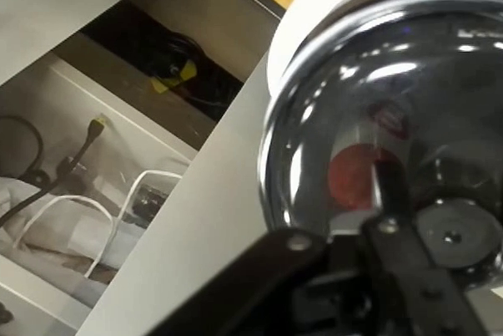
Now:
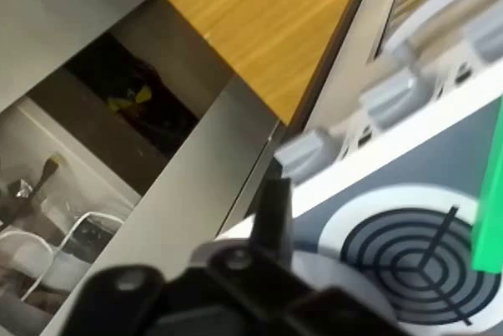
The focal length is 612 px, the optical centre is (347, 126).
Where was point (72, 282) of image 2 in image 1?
[139, 258]
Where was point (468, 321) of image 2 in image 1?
out of view
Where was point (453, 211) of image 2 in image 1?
out of view
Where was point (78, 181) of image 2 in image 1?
[130, 147]
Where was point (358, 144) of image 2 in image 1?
out of view
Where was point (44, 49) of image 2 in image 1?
[71, 4]
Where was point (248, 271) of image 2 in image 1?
on the gripper
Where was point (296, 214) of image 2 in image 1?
out of view
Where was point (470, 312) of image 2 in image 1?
out of view
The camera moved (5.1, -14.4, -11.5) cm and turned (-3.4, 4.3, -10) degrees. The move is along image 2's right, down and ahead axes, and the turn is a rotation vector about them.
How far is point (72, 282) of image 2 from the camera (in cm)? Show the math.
Match in image 1: (139, 258)
Lens distortion: small
With the camera's turn undone = (139, 258) rotated by (3.4, -4.3, 10) degrees = (71, 181)
Parallax in y = 181 - 282 = -101 px
Pixels from centre = 181 - 126 = 55 px
Depth = (focal length * move down - pixels from centre * move ahead) / parallax = (612 * (-14.4) - 55 * (-11.5)) / (-101) = (-8812.8 - (-632.5)) / (-101) = -8180.3 / (-101) = 81.0 cm
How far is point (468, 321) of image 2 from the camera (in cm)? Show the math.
Match in image 1: out of view, so can't triangulate
Depth by eye ≈ 36.2 cm
